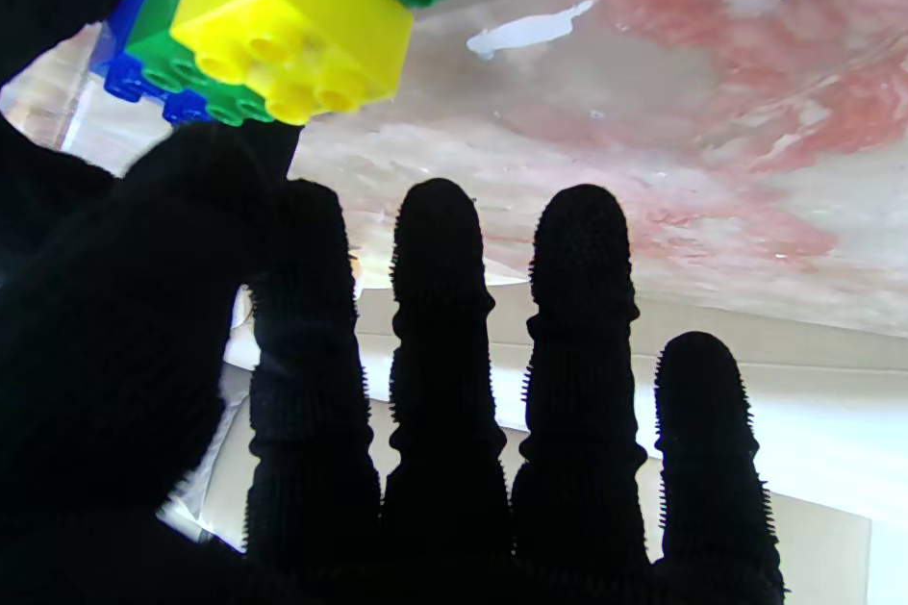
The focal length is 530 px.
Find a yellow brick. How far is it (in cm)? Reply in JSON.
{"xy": [291, 21], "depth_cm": 8.8}
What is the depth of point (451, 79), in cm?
18.1
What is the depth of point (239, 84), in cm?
11.0
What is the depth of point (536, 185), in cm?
26.3
